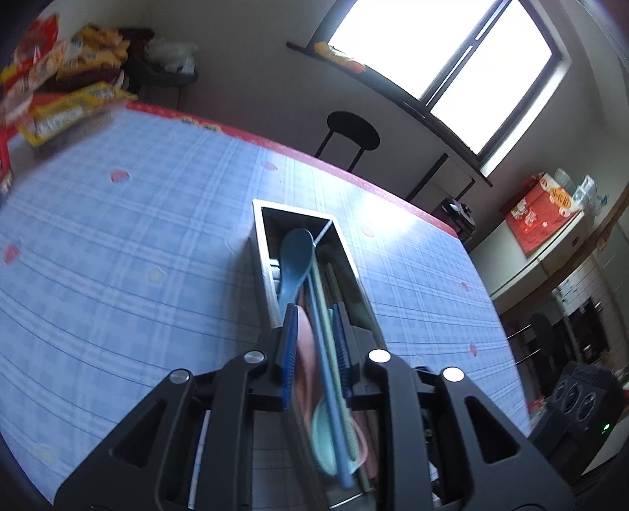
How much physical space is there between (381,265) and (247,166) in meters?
0.241

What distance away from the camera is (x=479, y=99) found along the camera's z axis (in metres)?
1.032

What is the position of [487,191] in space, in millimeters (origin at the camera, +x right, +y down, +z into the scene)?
(1258, -444, 1399)

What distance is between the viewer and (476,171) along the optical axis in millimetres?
1279

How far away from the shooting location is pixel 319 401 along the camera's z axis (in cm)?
14.2

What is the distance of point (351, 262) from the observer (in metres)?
0.235

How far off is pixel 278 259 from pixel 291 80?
0.987 m

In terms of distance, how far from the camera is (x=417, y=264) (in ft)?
1.267

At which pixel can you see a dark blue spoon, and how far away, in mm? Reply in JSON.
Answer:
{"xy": [295, 259], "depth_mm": 237}

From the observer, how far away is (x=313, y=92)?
3.015 feet

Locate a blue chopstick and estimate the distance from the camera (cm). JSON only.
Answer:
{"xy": [320, 342], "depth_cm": 17.5}

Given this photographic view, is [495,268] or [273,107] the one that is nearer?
[273,107]

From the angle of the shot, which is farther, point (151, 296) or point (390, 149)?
point (390, 149)

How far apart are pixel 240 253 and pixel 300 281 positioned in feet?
0.216

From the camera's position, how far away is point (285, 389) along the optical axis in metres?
0.069

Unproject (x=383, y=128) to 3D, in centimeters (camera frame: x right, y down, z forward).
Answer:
(34.8, -63.0, 108.3)

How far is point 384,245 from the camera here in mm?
370

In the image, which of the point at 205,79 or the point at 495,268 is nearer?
the point at 205,79

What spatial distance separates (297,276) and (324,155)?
103.2 cm

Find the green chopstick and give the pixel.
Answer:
(328,315)
